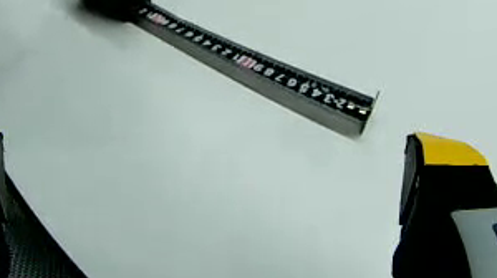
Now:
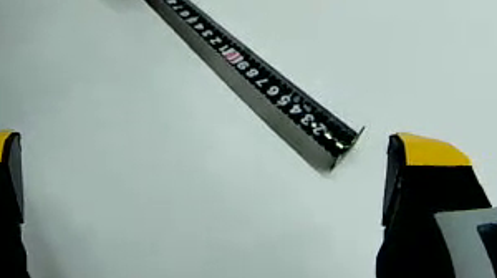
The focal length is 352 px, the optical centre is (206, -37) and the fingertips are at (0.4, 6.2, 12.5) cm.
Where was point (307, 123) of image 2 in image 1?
[329, 101]
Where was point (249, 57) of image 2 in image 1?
[261, 59]
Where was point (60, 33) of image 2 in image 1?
[68, 74]
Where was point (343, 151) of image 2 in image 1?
[367, 115]
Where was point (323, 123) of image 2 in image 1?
[343, 97]
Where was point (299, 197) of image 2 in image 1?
[321, 172]
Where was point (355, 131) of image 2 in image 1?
[372, 97]
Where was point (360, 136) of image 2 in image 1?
[377, 100]
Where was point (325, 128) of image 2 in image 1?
[346, 101]
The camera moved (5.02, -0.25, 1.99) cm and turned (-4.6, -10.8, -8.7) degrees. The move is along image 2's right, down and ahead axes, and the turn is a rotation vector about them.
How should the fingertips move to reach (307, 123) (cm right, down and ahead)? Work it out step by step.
Same point in image 1: (329, 101)
Lens distortion: large, but it mostly cancels out here
Corrected for the turn = (329, 101) rotated by (4.6, 10.8, 8.7) degrees = (382, 102)
Parallax in x = 382 - 307 = 75 px
Pixels from centre = 382 - 206 = 176 px
Depth = (focal length * move right - pixels from centre * move ahead) / parallax = (352 * 5.02 - 176 * 1.99) / 75 = (1767.04 - 350.24) / 75 = 1416.8 / 75 = 18.9 cm
Right of the camera ~ 6.0 cm
Down from the camera ~ 9.6 cm
Offset = (right, down, depth) - fingertips = (6.0, 9.6, 18.9) - (0.4, 6.2, 12.5) = (5.6, 3.4, 6.4) cm
Would the fingertips close on that exact spot? no
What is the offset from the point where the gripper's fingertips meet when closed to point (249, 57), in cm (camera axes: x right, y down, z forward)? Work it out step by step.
Same point in image 1: (261, 59)
Lens distortion: small
Corrected for the turn = (261, 59) rotated by (4.6, 10.8, 8.7) degrees = (316, 45)
Parallax in x = 316 - 249 = 67 px
Pixels from centre = 316 - 206 = 110 px
Depth = (focal length * move right - pixels from centre * move ahead) / parallax = (352 * 5.02 - 110 * 1.99) / 67 = (1767.04 - 218.9) / 67 = 1548.14 / 67 = 23.1 cm
Right of the camera ~ 2.9 cm
Down from the camera ~ 6.3 cm
Offset = (right, down, depth) - fingertips = (2.9, 6.3, 23.1) - (0.4, 6.2, 12.5) = (2.5, 0.1, 10.6) cm
Would the fingertips close on that exact spot? no
